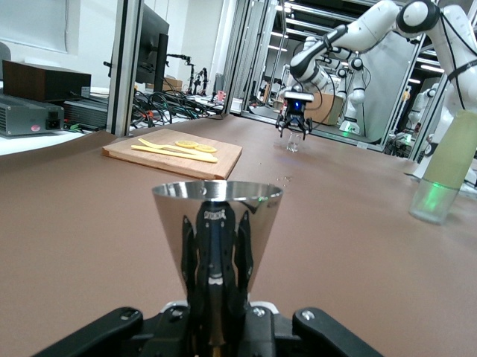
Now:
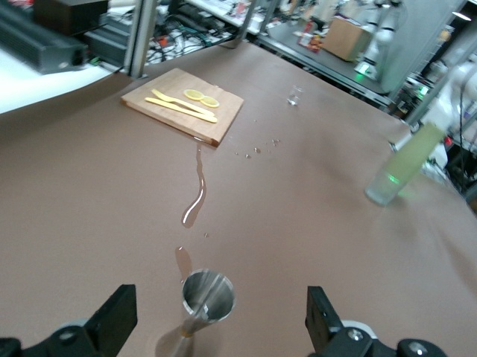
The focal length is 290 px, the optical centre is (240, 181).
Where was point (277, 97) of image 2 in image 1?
[275, 147]
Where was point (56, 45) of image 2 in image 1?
[25, 106]
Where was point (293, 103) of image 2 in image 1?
[293, 150]
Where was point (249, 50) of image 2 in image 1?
[236, 120]
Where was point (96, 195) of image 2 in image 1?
[57, 241]
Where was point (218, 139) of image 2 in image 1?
[223, 175]
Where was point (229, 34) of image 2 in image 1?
[215, 113]
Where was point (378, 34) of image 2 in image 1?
[350, 95]
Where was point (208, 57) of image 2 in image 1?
[197, 124]
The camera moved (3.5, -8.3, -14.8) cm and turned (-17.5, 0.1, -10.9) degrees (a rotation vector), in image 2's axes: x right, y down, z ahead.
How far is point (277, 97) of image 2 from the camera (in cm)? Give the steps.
In image 1: (275, 147)
Lens distortion: small
Corrected for the turn = (275, 147) rotated by (17.5, -0.1, 10.9) degrees = (293, 60)
Disparity in y = 60 - 97 = -37 px
Pixels from centre = 60 - 181 = -121 px
Depth = (focal length * move down - pixels from centre * move ahead) / disparity = (290 * (-8.3) - (-121) * (-14.8)) / (-37) = (-2407 - 1790.8) / (-37) = -4197.8 / (-37) = 113.5 cm
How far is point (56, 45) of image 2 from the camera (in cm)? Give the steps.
In image 1: (25, 106)
Lens distortion: small
Corrected for the turn = (25, 106) rotated by (17.5, -0.1, 10.9) degrees = (18, -50)
Disparity in y = -50 - 45 = -95 px
Pixels from centre = -50 - 181 = -231 px
Depth = (focal length * move down - pixels from centre * move ahead) / disparity = (290 * (-8.3) - (-231) * (-14.8)) / (-95) = (-2407 - 3418.8) / (-95) = -5825.8 / (-95) = 61.3 cm
